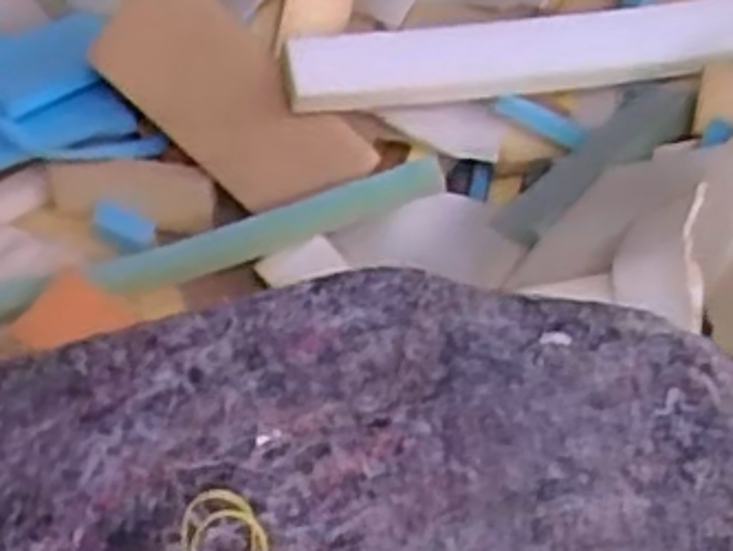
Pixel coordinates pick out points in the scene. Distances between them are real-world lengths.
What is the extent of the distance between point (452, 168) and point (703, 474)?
0.87 m

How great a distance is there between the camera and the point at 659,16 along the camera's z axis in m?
1.35

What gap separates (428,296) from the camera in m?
0.59

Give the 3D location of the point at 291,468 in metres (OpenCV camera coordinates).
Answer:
(-0.032, 0.083, 0.540)

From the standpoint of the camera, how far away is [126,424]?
1.822 feet

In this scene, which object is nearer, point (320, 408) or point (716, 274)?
point (320, 408)

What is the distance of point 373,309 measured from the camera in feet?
1.94

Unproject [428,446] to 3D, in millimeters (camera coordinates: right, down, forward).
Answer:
(27, 74, 545)

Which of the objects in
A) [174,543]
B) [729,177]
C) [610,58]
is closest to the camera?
[174,543]

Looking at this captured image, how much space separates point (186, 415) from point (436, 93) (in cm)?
85.2

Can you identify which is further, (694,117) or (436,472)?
(694,117)

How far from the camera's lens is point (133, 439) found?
548 millimetres

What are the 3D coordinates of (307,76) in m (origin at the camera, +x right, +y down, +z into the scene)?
(-0.064, -0.211, 1.352)

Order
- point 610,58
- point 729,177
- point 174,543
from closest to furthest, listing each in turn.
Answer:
point 174,543
point 729,177
point 610,58

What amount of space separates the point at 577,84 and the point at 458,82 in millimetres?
130

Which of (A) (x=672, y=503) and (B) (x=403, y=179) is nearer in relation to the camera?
(A) (x=672, y=503)

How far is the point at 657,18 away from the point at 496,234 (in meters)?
0.28

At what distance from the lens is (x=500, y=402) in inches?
21.93

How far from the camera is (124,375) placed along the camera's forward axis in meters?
0.57

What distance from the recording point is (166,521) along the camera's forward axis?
1.722 ft

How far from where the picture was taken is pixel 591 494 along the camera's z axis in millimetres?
535

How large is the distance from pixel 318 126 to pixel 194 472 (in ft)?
2.88

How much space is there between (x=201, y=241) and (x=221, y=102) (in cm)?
15.6
